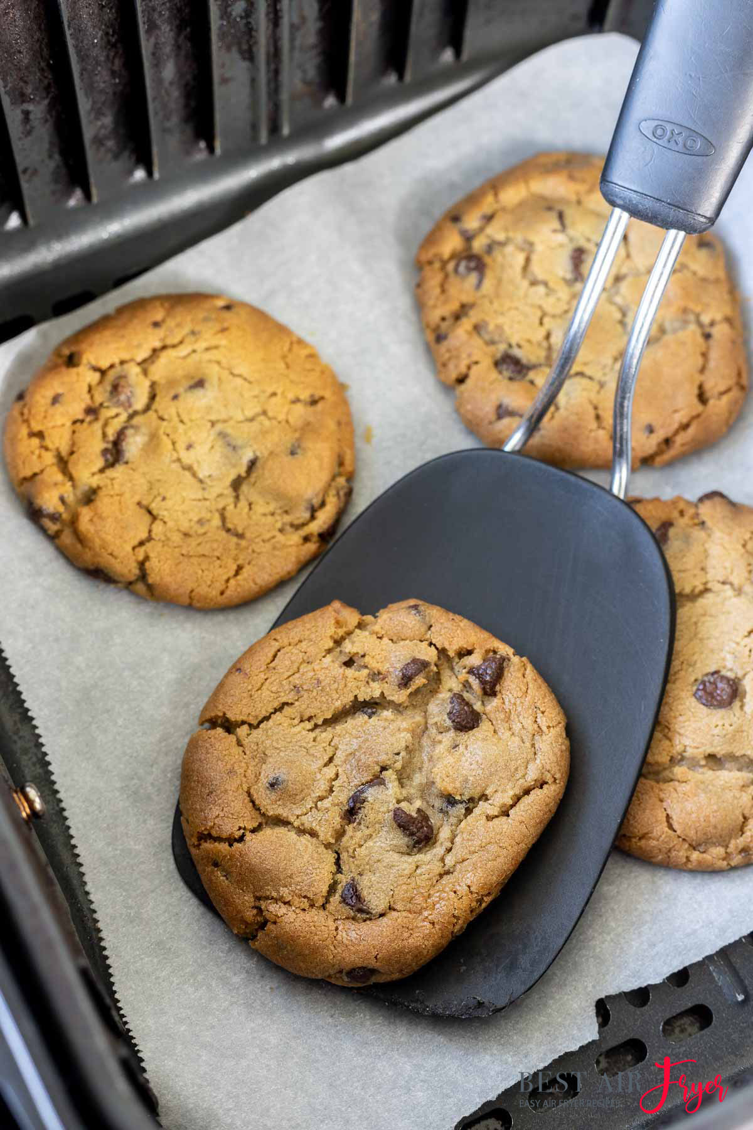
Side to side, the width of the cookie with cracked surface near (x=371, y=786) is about 7.5 centimetres.
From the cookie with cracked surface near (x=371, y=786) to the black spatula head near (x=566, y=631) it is 5.2 centimetres.
